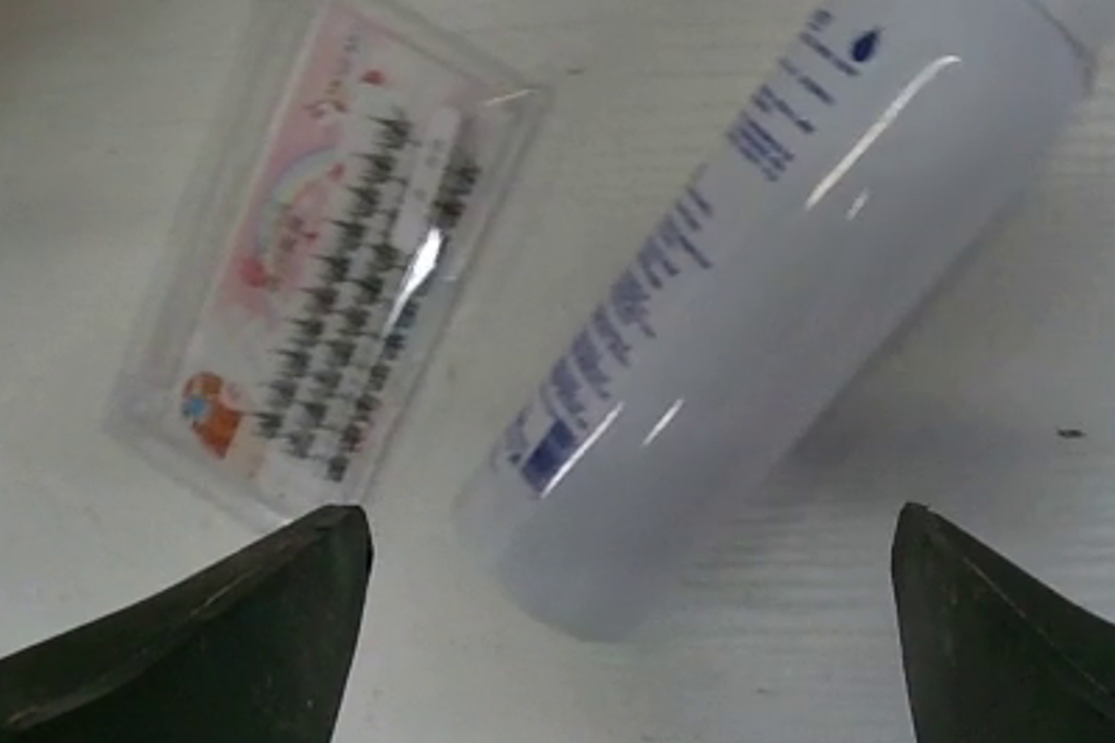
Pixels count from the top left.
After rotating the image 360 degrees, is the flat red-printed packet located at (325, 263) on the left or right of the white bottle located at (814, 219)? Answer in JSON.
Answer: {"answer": "left"}
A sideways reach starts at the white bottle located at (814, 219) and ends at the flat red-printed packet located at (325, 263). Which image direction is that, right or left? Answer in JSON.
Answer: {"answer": "left"}
